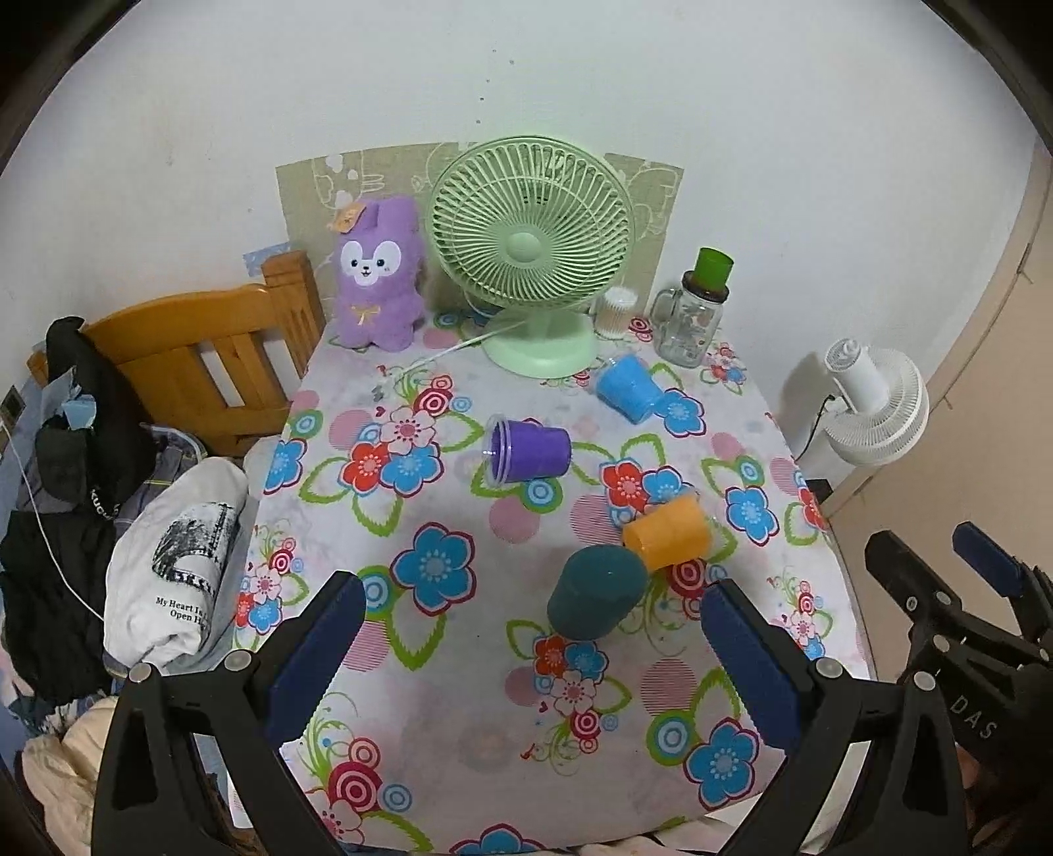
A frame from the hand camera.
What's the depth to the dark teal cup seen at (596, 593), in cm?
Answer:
I'd estimate 26.9 cm.
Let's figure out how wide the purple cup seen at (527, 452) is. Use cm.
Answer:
6.3 cm, roughly.
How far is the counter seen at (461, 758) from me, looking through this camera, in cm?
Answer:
The camera is 27.3 cm from the counter seen at (461, 758).
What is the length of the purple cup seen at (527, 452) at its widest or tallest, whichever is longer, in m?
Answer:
I'd guess 0.096 m.
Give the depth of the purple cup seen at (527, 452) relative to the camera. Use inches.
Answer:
Roughly 15.7 in from the viewpoint.
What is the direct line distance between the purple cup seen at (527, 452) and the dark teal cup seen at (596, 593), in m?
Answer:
Looks like 0.172 m.
